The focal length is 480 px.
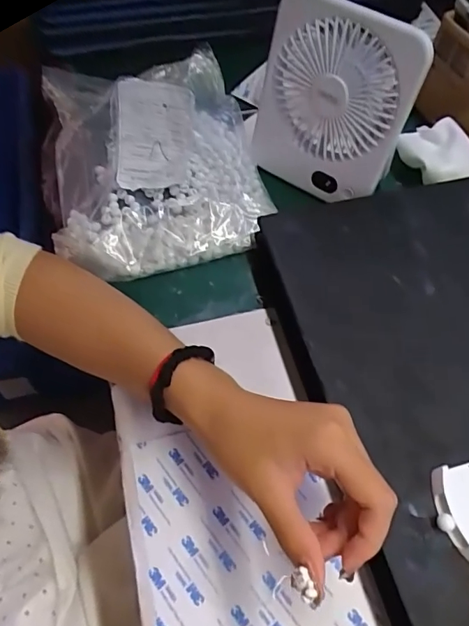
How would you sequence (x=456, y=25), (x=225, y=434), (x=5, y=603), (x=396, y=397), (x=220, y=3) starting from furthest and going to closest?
(x=220, y=3)
(x=456, y=25)
(x=5, y=603)
(x=396, y=397)
(x=225, y=434)

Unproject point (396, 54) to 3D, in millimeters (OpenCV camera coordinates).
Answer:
(125, -199, 369)

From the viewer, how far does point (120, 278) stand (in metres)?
0.423

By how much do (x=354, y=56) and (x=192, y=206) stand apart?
0.608ft

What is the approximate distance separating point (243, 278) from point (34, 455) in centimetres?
29.9

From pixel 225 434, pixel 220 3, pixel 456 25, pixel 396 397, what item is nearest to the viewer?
pixel 225 434

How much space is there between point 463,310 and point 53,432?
0.458m

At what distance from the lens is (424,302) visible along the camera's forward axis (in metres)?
0.381

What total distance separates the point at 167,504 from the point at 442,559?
17.6 cm

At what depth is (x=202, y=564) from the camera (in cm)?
31.3

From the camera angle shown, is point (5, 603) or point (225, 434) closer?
point (225, 434)

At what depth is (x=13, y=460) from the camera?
49.4 centimetres

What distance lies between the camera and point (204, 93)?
0.496 m

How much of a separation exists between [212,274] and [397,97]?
211 millimetres

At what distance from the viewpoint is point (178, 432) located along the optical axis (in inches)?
14.10

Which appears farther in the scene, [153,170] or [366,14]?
[153,170]

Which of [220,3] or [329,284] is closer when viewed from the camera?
[329,284]

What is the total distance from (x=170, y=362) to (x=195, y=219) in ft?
0.597

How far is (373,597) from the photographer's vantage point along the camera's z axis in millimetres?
306

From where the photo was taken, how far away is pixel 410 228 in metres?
0.411

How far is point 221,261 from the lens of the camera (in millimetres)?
439

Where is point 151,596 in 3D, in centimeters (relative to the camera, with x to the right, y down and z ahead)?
(-5.2, 18.0, 30.3)

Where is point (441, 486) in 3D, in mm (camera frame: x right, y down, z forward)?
(128, 107, 296)
